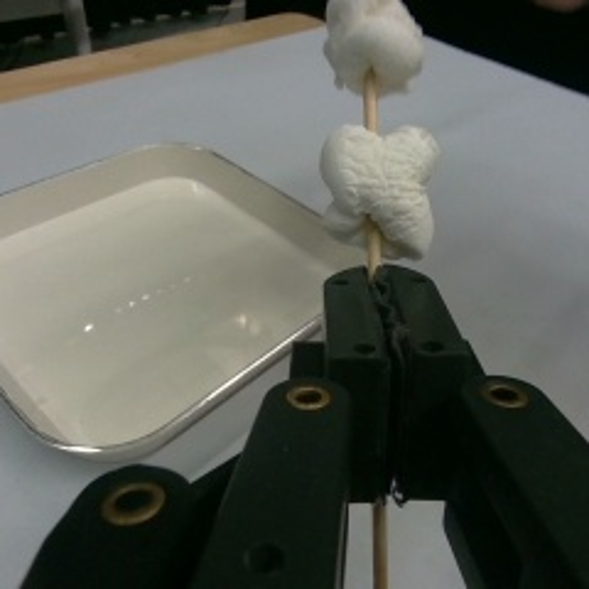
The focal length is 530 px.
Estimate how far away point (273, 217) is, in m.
0.27
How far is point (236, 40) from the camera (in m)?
0.51
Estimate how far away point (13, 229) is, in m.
0.25
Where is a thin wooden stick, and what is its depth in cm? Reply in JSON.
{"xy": [371, 234], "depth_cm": 12.0}
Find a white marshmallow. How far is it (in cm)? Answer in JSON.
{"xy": [376, 168], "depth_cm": 11.9}
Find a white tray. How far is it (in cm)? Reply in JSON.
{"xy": [119, 283], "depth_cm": 23.4}
